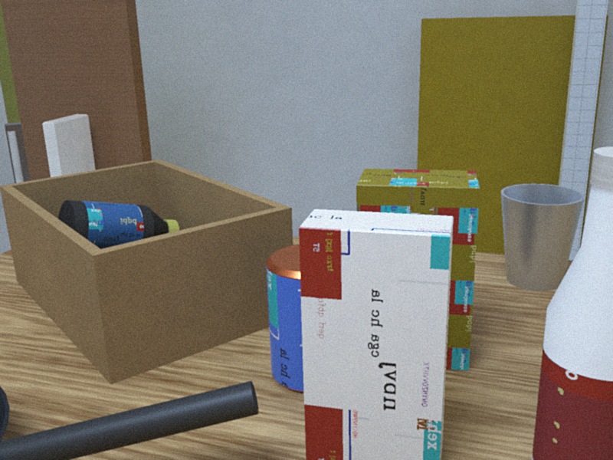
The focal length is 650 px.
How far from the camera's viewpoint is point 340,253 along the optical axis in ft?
1.333

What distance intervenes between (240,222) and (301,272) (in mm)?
205

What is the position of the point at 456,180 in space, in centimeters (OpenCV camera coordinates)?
(12.4, -4.1, 54.3)

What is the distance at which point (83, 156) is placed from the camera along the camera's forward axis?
191.0cm

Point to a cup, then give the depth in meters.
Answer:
(539, 233), 0.700 meters

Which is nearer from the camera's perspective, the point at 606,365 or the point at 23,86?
the point at 606,365

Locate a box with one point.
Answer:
[375, 333]

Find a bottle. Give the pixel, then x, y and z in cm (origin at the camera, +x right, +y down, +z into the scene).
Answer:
(113, 221), at (-21.7, -0.9, 73.6)

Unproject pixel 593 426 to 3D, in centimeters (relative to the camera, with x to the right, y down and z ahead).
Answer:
(15.6, 10.7, 35.6)

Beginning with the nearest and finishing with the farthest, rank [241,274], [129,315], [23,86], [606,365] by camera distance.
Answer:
[606,365], [129,315], [241,274], [23,86]

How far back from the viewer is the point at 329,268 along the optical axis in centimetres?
41.2

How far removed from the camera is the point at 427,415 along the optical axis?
42.7 centimetres

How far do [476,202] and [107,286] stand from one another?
0.310 metres

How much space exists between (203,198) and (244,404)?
1.279 feet

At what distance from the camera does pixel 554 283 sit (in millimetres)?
727

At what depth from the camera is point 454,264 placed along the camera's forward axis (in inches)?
21.44

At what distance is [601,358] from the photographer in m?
0.342

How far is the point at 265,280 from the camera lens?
646 mm

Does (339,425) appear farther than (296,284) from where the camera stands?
No

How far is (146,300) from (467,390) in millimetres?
284
